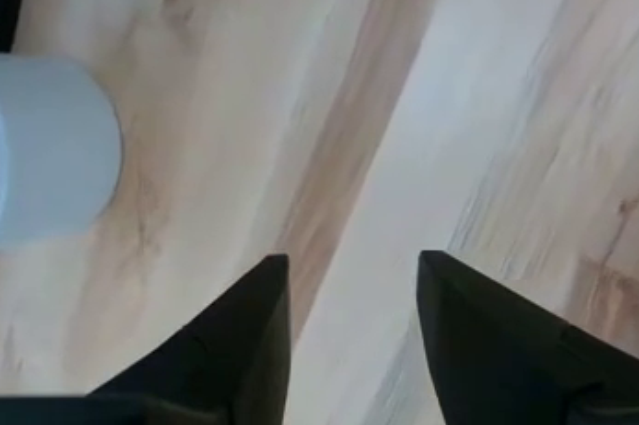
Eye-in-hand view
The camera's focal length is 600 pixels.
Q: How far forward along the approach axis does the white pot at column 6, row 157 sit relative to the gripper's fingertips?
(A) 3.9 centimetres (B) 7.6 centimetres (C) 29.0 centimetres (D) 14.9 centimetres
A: D
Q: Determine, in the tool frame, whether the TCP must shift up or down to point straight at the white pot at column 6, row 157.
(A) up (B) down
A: B
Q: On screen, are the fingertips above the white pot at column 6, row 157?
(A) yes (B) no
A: B
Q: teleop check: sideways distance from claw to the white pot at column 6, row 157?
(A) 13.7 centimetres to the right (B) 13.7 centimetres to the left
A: B
